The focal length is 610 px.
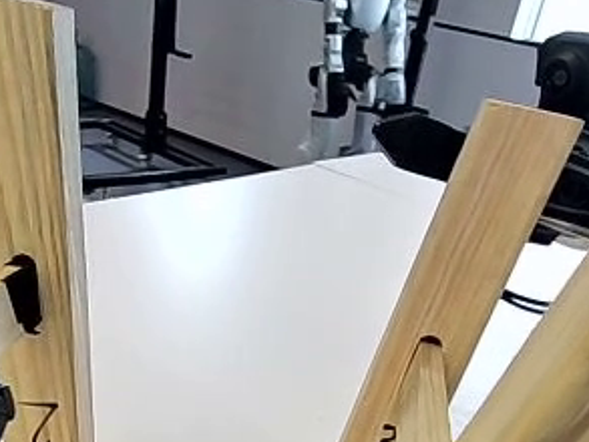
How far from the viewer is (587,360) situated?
9.7 centimetres

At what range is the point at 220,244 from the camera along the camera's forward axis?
2.190 ft

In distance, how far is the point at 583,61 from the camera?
0.320m

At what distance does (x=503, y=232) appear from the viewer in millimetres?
224

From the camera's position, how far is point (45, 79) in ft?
0.714

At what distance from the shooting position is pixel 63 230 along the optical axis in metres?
0.234
